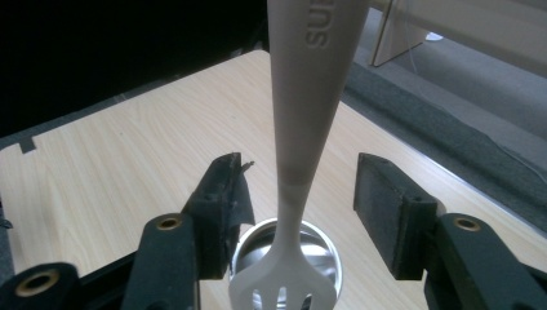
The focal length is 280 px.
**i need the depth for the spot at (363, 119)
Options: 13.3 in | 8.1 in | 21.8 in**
21.8 in

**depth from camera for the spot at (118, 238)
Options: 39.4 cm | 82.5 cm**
39.4 cm

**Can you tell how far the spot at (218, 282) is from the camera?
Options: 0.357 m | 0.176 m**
0.357 m

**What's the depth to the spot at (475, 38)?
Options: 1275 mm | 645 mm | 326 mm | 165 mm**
1275 mm

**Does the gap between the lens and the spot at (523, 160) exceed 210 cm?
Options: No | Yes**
No

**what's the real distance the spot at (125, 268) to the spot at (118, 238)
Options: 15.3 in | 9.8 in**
15.3 in

